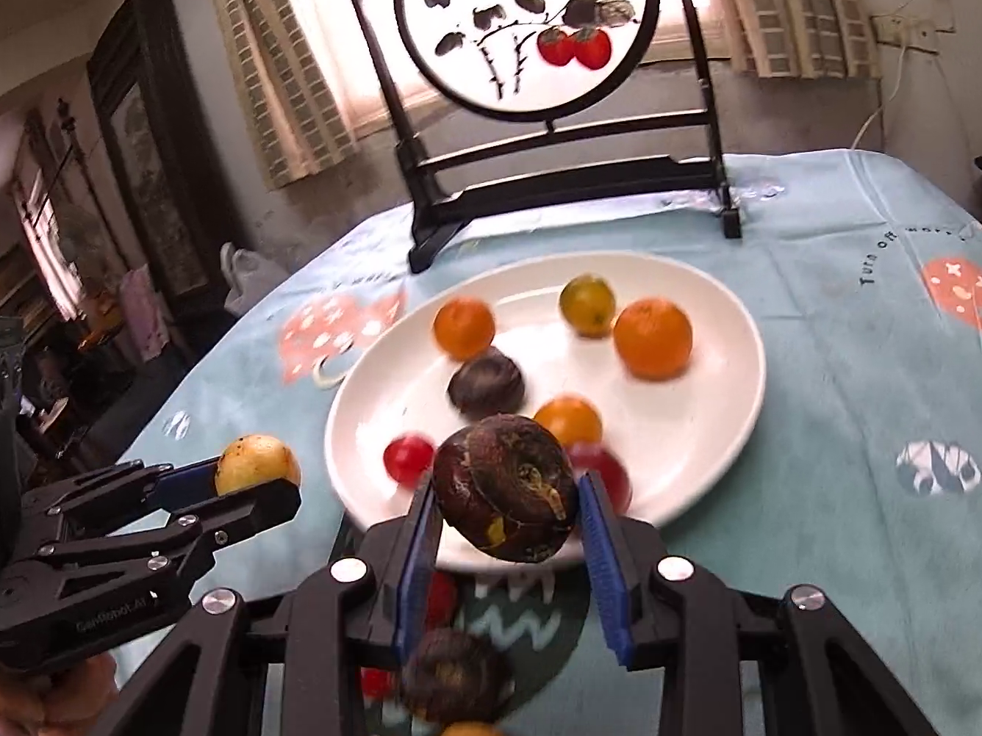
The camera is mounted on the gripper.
**Does hugging the left side of the frame give less or more clearance from the orange seen at <652, 330> than hugging the right side?**
more

**Would a gripper entering from the right border of the photo reach the orange seen at <652, 330> sooner than one entering from the left border?**
yes

**Compared with the dark wrinkled fruit seen at <489, 385>, does the dark brown fruit seen at <505, 485> need the focus ring turned more toward minimum focus?**
yes

**Suppose one were moved onto the camera's line of sight to the other, both keeping their distances. Which of the dark wrinkled fruit seen at <489, 385> or the dark brown fruit seen at <505, 485> would be blocked?**
the dark wrinkled fruit

